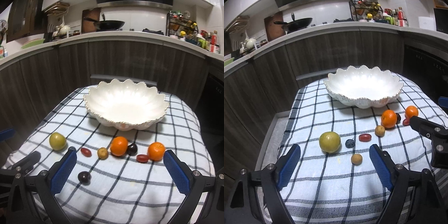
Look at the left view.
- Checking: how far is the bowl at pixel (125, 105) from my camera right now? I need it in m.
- 0.404 m
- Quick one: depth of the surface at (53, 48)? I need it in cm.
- 77.8 cm
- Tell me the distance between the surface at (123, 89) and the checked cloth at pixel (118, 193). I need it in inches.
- 15.2 in
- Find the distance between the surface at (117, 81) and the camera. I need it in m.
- 0.447 m
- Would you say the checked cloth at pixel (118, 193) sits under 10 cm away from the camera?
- No
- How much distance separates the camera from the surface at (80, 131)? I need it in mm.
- 302 mm
